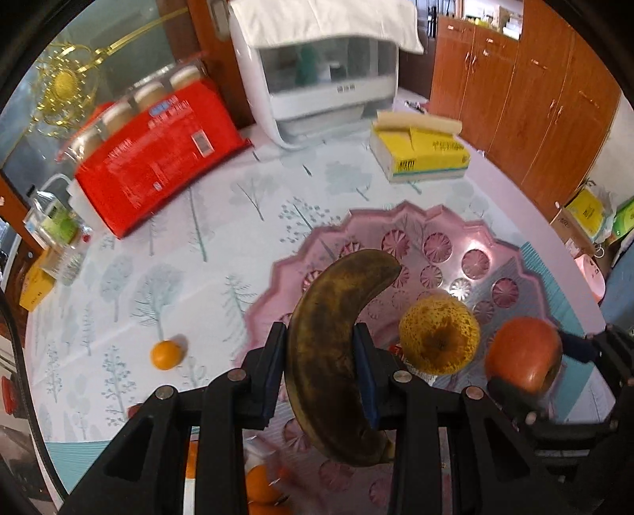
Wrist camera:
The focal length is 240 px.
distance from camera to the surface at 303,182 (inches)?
13.3
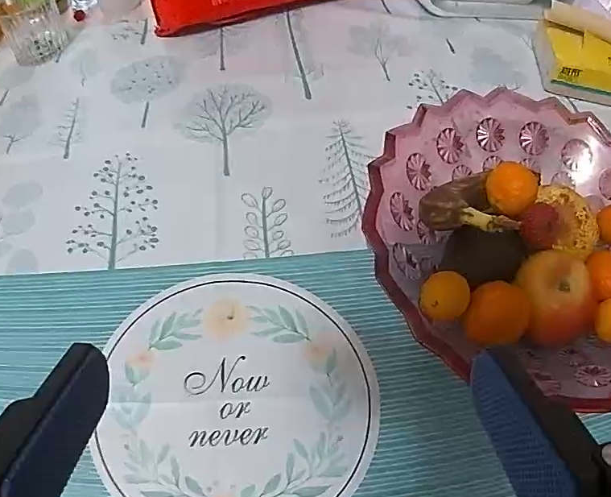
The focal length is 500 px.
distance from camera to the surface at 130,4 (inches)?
23.1
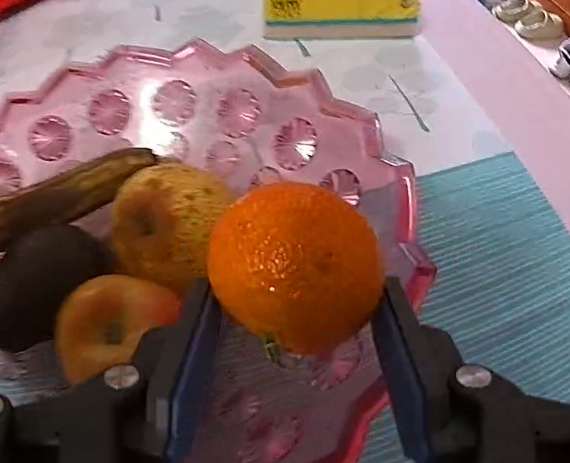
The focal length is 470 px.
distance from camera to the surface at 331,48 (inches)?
14.4
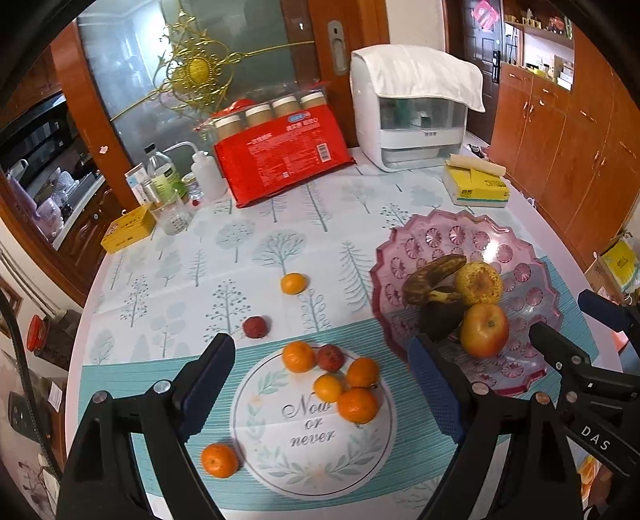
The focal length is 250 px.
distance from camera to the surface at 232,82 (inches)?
18.0
